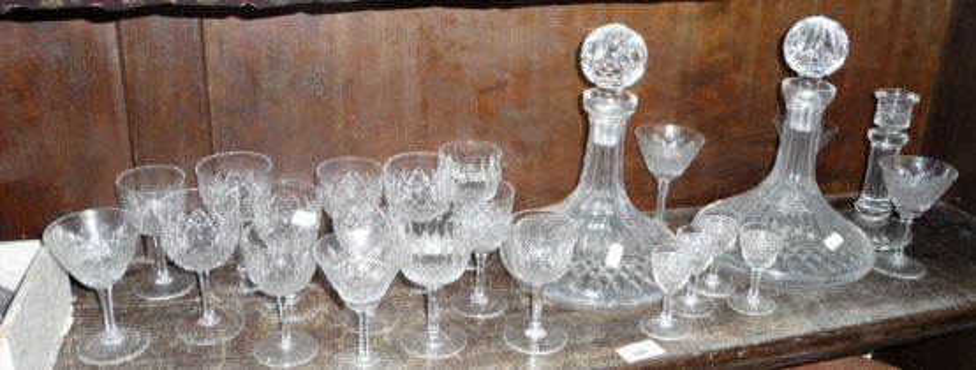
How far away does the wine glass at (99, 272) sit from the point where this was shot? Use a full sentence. The distance from the camera to the wine glass at (99, 272) is 1.35 m.
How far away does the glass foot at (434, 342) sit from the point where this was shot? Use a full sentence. The distance from the camera to the glass foot at (434, 342) is 1.39 m.
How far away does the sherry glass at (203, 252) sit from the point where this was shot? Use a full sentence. The distance from the camera to the sherry glass at (203, 252) is 1.38 m.
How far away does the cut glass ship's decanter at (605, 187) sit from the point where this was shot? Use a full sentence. The distance from the camera to the cut glass ship's decanter at (605, 187) is 1.50 m.
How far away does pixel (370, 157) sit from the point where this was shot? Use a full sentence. The distance from the camera to pixel (370, 157) is 1.54 m.
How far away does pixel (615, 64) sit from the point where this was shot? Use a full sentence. The distance from the camera to pixel (615, 64) is 1.44 m.
